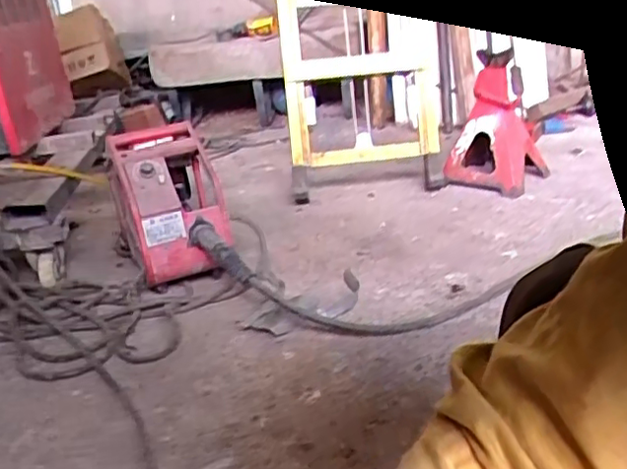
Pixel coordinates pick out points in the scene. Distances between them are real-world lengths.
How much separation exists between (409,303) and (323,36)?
110.5 cm

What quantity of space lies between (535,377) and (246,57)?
232.7 centimetres

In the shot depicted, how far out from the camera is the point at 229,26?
2358mm

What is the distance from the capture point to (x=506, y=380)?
1.036 ft

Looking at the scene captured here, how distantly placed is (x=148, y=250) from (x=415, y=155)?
31.26 inches

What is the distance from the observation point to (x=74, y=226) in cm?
190.1

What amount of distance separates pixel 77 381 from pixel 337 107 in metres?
1.842

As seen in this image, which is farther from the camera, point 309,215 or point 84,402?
point 309,215

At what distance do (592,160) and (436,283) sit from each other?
3.003ft

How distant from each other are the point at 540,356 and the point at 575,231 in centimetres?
126.1

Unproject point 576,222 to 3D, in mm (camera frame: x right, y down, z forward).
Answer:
(616, -29, 1512)

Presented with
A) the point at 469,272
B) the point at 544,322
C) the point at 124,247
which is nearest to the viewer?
the point at 544,322

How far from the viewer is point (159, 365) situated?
1.146m

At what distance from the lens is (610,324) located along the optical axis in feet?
0.883

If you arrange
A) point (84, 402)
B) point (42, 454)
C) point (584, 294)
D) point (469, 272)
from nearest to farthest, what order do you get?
point (584, 294)
point (42, 454)
point (84, 402)
point (469, 272)

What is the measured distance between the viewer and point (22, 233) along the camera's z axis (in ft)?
4.618

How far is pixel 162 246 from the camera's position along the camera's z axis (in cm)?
128.4

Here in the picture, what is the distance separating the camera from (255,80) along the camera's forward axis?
2.552 m

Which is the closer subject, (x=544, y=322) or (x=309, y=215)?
(x=544, y=322)

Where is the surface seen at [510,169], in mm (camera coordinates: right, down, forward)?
(518, -170, 1696)

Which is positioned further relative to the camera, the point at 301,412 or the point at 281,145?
the point at 281,145

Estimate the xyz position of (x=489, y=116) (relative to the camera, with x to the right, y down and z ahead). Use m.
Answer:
(0.469, -0.314, 1.716)

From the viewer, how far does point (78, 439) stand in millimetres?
973
